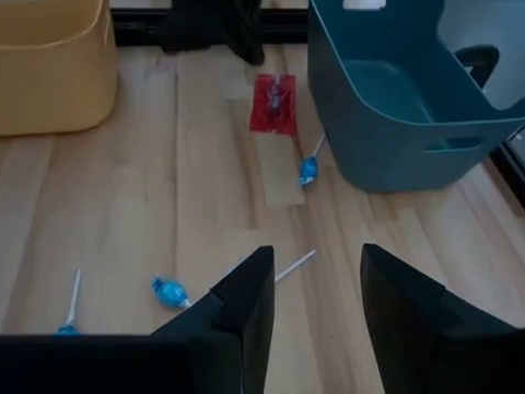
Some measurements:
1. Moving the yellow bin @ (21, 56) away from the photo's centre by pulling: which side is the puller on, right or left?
left
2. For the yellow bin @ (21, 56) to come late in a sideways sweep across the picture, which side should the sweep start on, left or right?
right
